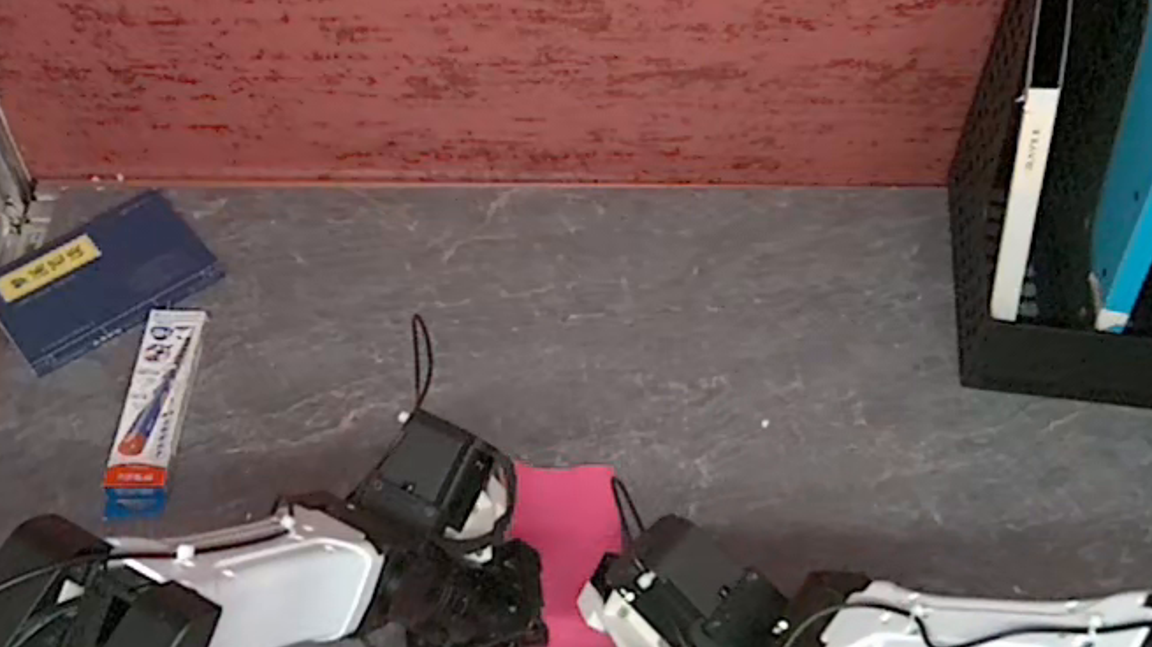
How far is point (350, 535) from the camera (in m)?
0.685
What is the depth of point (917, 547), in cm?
99.3
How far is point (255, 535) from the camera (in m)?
0.625
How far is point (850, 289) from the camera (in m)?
1.158
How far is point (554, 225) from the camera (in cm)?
120.6
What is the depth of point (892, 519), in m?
1.011
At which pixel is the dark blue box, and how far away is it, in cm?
(87, 287), 114.3 cm
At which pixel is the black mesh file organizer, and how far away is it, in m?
(1133, 210), 0.945 m
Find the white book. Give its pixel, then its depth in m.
(1038, 113), 0.887 m
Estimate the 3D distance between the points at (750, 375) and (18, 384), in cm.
62.5
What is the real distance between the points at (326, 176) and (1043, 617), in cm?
87.6
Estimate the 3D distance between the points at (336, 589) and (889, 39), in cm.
73.2
